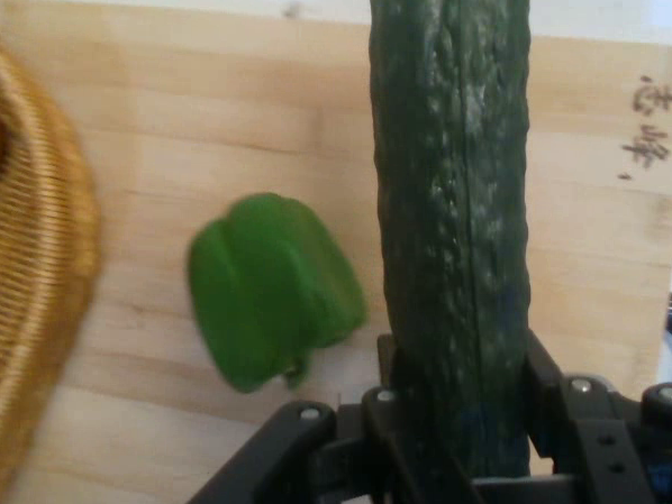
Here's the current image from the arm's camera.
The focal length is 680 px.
Which of the two, the board at (145, 124) or the cucumber at (453, 213), is further from the camera?
=> The board
For this image, determine the depth of the green bell pepper at (270, 304). I need it in cm.
=> 28.8 centimeters
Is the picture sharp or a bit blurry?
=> The picture is a bit soft and blurry.
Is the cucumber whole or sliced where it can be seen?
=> The visible part of the cucumber is unsliced.
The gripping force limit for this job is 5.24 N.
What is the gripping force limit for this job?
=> The gripping force limit is 5.24 N.
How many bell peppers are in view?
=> Just one.
